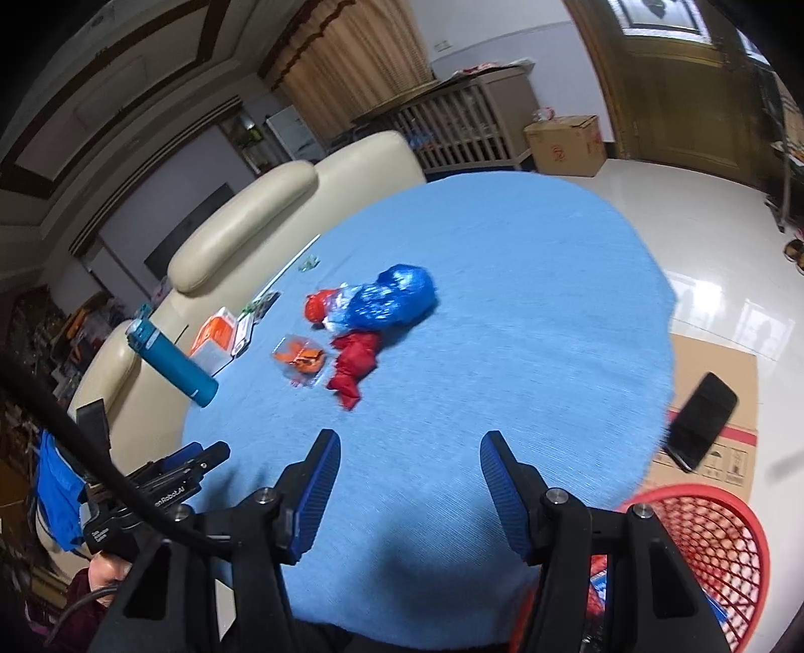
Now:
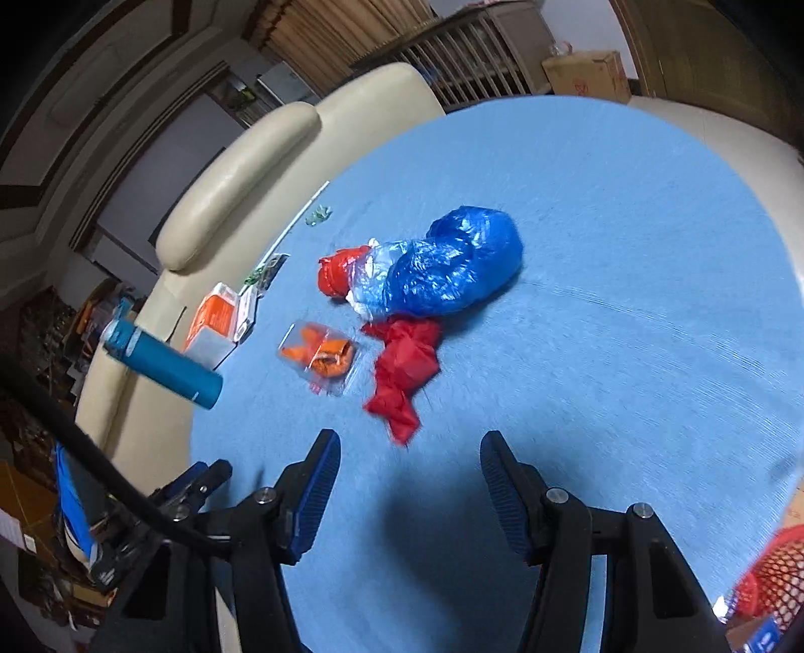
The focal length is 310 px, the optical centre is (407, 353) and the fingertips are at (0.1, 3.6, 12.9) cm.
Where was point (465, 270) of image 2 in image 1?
[393, 302]
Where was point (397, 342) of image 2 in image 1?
[350, 346]
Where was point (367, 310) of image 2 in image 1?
[335, 327]
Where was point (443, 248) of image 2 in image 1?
[381, 289]
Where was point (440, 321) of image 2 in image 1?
[379, 334]
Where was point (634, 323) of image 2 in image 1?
[501, 333]
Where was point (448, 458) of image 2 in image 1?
[376, 417]
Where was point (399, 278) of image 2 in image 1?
[354, 305]
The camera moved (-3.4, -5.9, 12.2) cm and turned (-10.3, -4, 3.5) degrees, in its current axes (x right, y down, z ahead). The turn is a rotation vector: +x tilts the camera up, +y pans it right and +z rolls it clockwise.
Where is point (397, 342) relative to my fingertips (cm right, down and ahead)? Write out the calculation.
Match in image 1: (350, 346)
Lens distortion: small
With the camera's turn undone = (350, 346) rotated by (10.3, 4, -3.5) degrees = (369, 293)
Parallax in y = 293 - 342 = -49 px
Pixels from centre = 293 - 353 = -60 px
Depth = (focal length · move down - pixels from centre · move ahead) / parallax = (310 · (-5.9) - (-60) · 12.2) / (-49) = (-1829 - (-732)) / (-49) = -1097 / (-49) = 22.4 cm
Right of the camera = (x - centre x) · depth / focal length = (397 - 407) · 22.4 / 310 = -0.7 cm
Down from the camera = (y - centre y) · depth / focal length = (342 - 353) · 22.4 / 310 = -0.8 cm
Offset = (right, down, depth) - fingertips = (-0.7, -0.8, 22.4) - (0.1, 3.6, 12.9) = (-0.8, -4.4, 9.5) cm
If I closed now, would that point be between the fingertips? no
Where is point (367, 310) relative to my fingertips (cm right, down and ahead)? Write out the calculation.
Match in image 1: (335, 327)
Lens distortion: small
With the camera's turn undone = (335, 327) rotated by (10.3, 4, -3.5) degrees = (352, 274)
Parallax in y = 274 - 310 = -36 px
Pixels from centre = 274 - 353 = -79 px
Depth = (focal length · move down - pixels from centre · move ahead) / parallax = (310 · (-5.9) - (-79) · 12.2) / (-36) = (-1829 - (-963.8)) / (-36) = -865.2 / (-36) = 24.0 cm
Right of the camera = (x - centre x) · depth / focal length = (367 - 407) · 24.0 / 310 = -3.1 cm
Down from the camera = (y - centre y) · depth / focal length = (310 - 353) · 24.0 / 310 = -3.3 cm
Offset = (right, down, depth) - fingertips = (-3.1, -3.3, 24.0) - (0.1, 3.6, 12.9) = (-3.2, -6.9, 11.1) cm
If I closed now, would that point be between the fingertips? no
